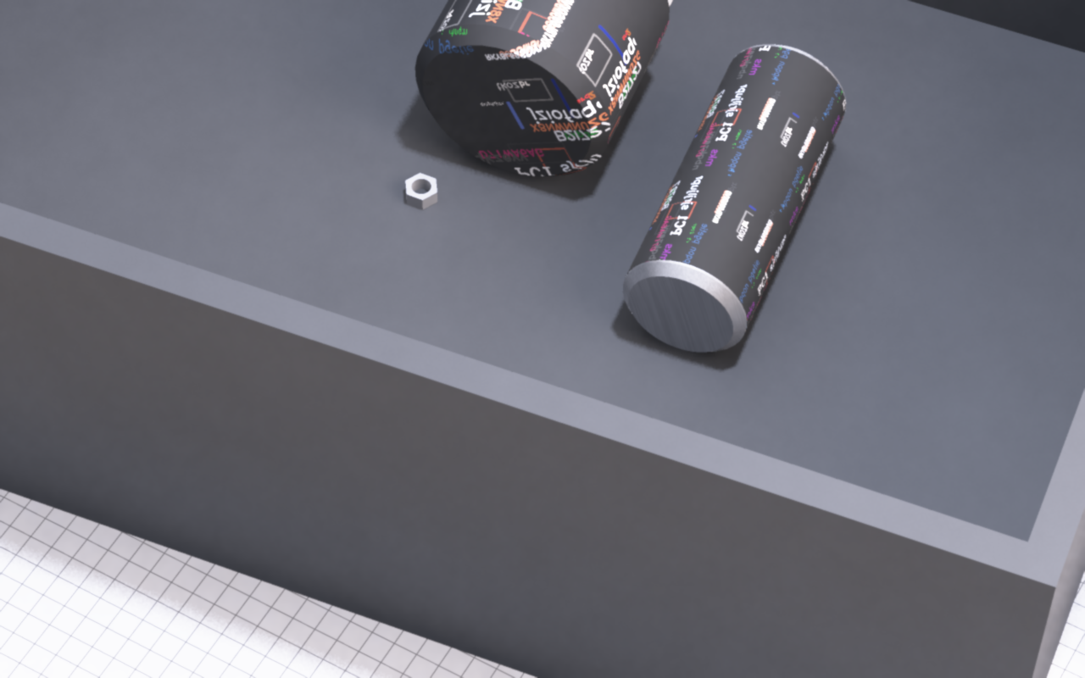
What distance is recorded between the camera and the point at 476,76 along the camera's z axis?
132.1 centimetres

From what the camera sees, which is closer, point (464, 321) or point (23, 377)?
point (23, 377)

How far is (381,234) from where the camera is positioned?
1.347 metres

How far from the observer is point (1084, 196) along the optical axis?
136.5 centimetres

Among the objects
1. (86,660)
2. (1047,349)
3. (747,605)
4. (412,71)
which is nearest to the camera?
(747,605)

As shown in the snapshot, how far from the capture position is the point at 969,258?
1344 mm

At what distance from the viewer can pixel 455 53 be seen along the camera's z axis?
1.315m

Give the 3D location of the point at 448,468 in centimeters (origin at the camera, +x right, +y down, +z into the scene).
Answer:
(-3.3, 4.6, 113.3)

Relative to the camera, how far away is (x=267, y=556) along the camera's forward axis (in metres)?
1.230

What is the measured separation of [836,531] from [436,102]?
0.348m

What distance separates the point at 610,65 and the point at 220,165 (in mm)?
177

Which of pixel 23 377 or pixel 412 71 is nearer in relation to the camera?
pixel 23 377

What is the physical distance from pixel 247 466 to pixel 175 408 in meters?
0.035

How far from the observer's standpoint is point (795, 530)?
108.0 centimetres

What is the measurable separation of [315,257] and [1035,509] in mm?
315

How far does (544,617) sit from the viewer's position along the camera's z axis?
1186mm

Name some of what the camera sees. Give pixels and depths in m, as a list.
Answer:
- can [735,199]: 1.293 m

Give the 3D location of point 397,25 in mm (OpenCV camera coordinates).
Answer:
(-64, -139, 1419)
